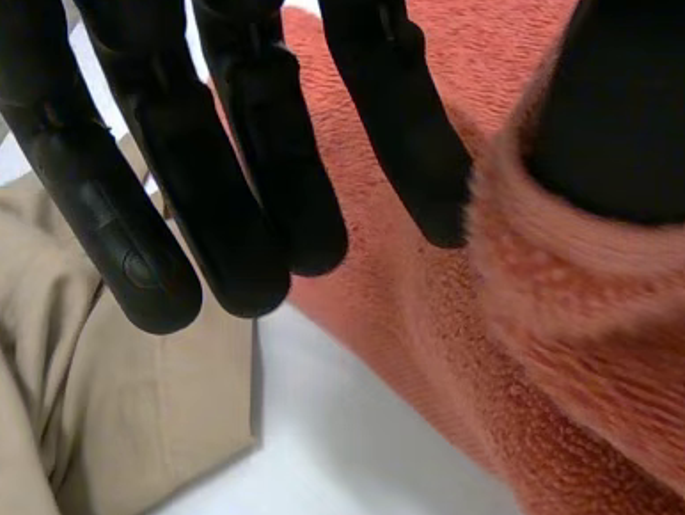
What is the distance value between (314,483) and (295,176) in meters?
0.105

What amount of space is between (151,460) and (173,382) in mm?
28

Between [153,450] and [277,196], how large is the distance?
0.449 feet

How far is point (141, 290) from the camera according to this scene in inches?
4.55

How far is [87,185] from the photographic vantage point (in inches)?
4.56

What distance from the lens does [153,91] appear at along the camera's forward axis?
0.123 metres

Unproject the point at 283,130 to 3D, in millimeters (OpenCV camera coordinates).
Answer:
(-11, -24, 136)

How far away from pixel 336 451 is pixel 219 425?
1.73 inches

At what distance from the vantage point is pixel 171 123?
0.123 m

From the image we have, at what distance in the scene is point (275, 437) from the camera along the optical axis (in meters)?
0.216

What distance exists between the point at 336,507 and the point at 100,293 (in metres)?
0.136

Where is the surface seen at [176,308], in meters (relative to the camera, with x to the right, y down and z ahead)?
(-0.028, 0.009, 0.118)

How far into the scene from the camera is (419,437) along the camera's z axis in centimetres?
18.8

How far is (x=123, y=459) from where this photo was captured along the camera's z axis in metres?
0.242

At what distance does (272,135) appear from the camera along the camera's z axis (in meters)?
0.135

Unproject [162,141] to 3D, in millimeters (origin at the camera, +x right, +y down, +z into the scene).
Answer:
(-31, -20, 123)

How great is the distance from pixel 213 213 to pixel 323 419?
103mm

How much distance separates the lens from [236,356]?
22.7cm
